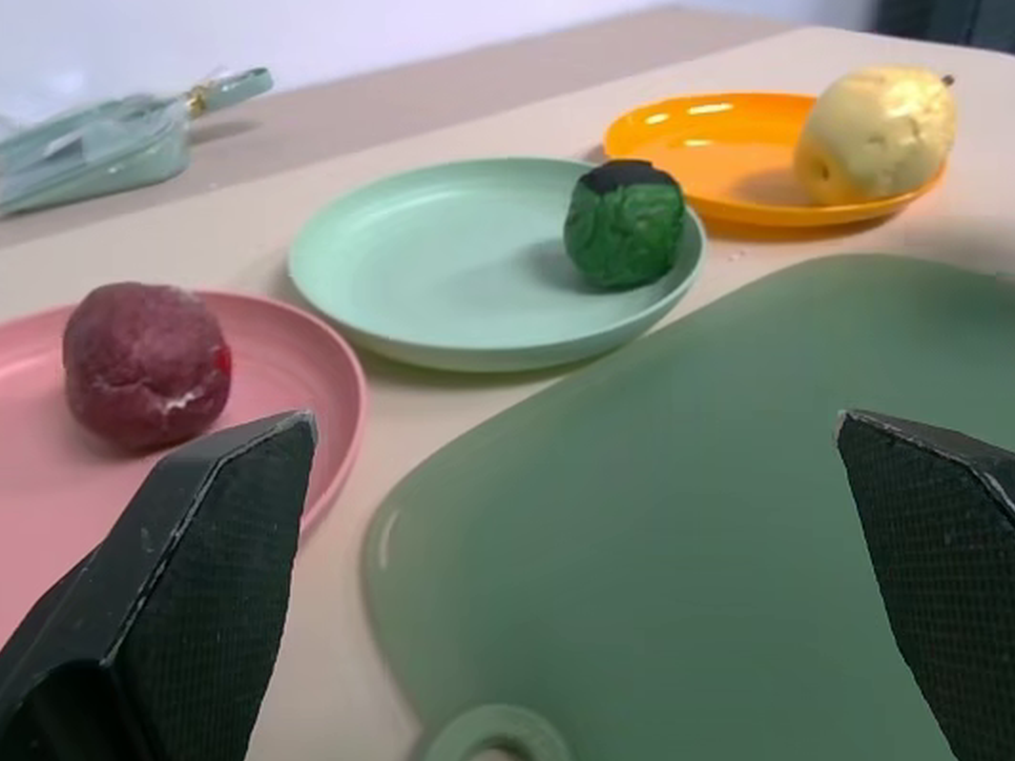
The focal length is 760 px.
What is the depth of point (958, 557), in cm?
7.5
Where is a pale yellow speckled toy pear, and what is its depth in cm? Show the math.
Pixel: (878, 134)
Edge pixels: (799, 145), (953, 121)
Span in pixels = √((953 − 799)² + (145 − 121)²) = 156 px
Actual span ≈ 7.9 cm
Depth = focal length × actual span ÷ span in pixels = 760 × 7.9 ÷ 156 = 38.5 cm
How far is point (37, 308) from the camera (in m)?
0.376
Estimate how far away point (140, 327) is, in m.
0.257
